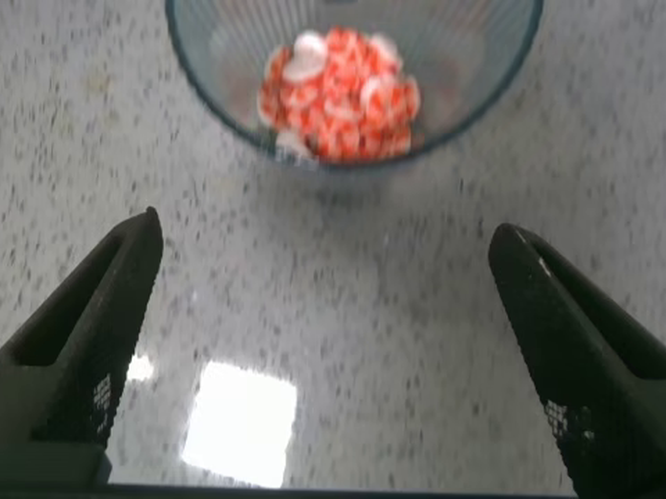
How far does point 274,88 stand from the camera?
7.34 inches

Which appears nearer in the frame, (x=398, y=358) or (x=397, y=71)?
(x=397, y=71)

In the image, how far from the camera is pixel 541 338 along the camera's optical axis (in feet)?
0.340

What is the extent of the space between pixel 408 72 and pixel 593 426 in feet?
0.524

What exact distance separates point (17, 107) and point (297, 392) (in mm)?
195

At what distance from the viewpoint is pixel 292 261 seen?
0.208 m

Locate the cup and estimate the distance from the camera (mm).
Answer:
(354,69), 184 mm

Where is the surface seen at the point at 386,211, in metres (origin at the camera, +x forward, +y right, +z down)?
(0.209, 0.024, -0.017)

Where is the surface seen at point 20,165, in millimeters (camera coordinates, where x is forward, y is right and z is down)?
(206, -154, -41)

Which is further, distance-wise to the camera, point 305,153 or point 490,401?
point 490,401

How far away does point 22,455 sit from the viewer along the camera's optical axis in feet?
0.187

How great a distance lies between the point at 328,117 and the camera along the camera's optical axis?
185mm

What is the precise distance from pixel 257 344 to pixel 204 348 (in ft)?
0.083

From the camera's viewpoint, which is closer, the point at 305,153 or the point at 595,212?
the point at 305,153

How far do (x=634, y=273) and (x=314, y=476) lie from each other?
169 mm

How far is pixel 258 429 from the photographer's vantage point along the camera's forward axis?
0.678ft

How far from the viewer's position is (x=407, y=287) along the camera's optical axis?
20.9 cm

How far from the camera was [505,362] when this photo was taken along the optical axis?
0.209 m
